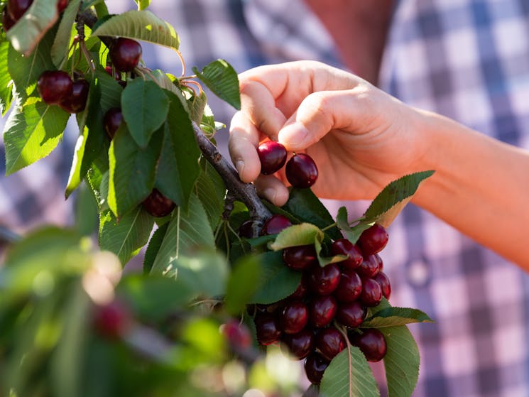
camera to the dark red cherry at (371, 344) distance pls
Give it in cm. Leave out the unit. 73.4
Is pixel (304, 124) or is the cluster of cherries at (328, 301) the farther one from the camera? pixel (304, 124)
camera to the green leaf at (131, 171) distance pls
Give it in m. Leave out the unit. 0.665
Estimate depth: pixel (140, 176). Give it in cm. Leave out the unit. 66.7
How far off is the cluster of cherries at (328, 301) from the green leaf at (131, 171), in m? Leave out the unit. 0.170
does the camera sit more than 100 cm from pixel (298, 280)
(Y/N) N.
